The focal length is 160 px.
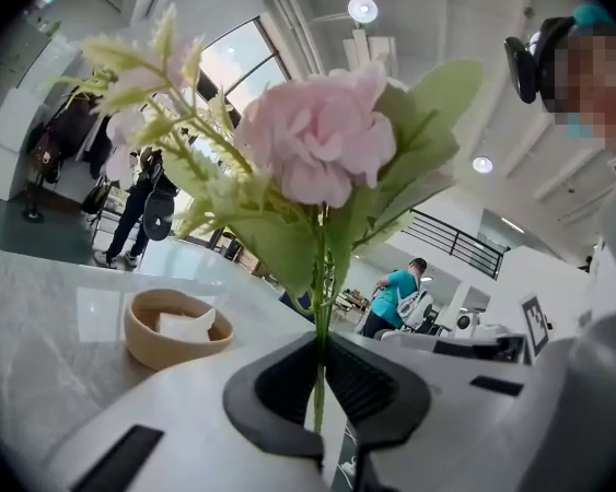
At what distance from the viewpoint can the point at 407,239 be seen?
14.145ft

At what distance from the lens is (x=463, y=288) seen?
3391 mm

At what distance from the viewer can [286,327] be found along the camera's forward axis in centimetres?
67.7

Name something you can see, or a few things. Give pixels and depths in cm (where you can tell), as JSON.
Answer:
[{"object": "pink bloom", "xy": [320, 136]}, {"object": "thin green stems", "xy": [320, 331]}, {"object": "vase", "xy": [178, 327], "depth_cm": 22.8}]

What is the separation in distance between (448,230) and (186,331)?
5.83m

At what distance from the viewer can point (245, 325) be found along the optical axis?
0.54m

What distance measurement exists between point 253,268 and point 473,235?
6.43 m

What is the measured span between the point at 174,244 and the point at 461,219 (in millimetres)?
7377

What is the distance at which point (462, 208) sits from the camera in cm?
396.8

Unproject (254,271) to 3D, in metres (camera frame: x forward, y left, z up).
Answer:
(3.930, 1.311, -0.623)

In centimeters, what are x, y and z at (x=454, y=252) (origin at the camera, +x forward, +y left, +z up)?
(382.7, -428.7, -15.5)

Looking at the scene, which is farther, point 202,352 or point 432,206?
point 432,206

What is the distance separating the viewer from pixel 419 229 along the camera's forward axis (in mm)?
4308

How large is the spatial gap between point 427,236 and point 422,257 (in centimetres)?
68.4

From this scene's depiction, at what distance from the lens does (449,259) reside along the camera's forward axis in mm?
3734

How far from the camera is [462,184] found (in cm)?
404.8
